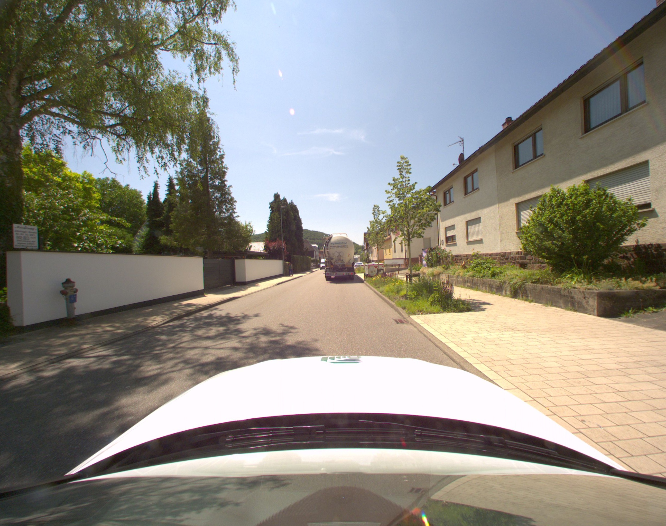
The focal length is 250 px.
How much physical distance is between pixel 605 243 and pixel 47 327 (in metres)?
13.9

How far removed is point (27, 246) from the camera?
18.9 ft

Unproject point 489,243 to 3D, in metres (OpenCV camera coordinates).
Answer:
(8.58, -1.04, 14.12)

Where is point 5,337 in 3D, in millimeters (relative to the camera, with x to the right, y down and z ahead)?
(-6814, 1533, 5110)

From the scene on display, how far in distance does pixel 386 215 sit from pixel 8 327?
9.99 meters

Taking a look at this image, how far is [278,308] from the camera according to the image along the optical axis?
8.69 metres

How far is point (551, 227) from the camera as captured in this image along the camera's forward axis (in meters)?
6.77

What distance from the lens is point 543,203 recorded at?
25.2 ft

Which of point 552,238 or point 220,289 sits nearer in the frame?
point 552,238

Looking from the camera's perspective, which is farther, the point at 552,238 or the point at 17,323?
the point at 552,238

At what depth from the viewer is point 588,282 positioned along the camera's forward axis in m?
6.11

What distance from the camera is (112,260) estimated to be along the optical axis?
7.50 meters

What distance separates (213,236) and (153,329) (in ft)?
43.6

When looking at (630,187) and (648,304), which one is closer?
(648,304)

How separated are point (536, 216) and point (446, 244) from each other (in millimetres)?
11818

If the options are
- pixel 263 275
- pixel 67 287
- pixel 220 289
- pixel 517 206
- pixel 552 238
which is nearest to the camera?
pixel 67 287

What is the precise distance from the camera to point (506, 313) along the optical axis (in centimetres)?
622

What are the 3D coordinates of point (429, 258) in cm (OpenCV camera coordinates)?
(658, -23, 1786)

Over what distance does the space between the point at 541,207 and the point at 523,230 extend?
923mm

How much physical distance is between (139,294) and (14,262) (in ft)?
10.6

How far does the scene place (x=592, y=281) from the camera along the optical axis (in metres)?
6.07

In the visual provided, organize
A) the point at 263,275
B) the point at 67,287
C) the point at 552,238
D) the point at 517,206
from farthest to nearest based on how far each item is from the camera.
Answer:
1. the point at 263,275
2. the point at 517,206
3. the point at 552,238
4. the point at 67,287

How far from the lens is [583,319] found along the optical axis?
5311 mm
